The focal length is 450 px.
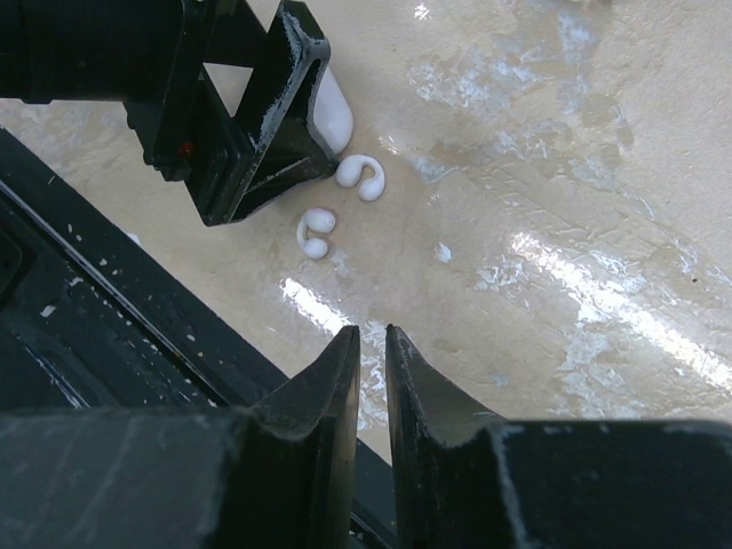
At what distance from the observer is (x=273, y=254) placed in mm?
265

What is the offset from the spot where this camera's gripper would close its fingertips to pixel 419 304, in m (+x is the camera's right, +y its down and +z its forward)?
(0.025, -0.006, 0.091)

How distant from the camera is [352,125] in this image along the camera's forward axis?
25.9 centimetres

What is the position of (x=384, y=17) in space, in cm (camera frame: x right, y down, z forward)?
(0.6, -15.4, 26.1)

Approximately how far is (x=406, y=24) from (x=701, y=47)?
0.150 meters

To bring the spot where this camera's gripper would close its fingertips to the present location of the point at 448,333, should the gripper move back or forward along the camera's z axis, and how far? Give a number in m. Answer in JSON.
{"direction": "forward", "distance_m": 0.085}

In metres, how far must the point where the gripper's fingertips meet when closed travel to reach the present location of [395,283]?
0.098

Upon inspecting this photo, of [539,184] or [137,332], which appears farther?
[137,332]

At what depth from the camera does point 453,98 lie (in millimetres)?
245

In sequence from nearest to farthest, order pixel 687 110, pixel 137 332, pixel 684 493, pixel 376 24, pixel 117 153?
1. pixel 684 493
2. pixel 687 110
3. pixel 376 24
4. pixel 137 332
5. pixel 117 153

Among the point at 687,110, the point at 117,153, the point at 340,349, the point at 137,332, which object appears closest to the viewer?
the point at 340,349

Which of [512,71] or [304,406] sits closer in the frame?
[304,406]

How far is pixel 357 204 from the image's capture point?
0.835ft

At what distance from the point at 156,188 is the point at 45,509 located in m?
0.299

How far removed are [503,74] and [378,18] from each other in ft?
0.273

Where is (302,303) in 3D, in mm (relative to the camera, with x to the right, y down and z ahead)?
(-42, 13, 258)

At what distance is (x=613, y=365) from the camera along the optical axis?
0.213 meters

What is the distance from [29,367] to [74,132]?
16.6 cm

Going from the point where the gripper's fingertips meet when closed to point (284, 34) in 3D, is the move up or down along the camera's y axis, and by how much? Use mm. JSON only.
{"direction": "up", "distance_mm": 96}

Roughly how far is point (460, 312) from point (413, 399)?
0.156 meters

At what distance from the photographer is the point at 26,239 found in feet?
1.031

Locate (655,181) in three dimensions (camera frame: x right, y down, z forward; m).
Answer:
(0.136, -0.048, 0.215)

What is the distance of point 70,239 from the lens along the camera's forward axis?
0.309 meters

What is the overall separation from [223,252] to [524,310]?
0.582ft

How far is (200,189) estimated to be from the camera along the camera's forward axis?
0.648 ft

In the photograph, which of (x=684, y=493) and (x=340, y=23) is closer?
(x=684, y=493)

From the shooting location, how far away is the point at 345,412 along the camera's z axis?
0.094 meters
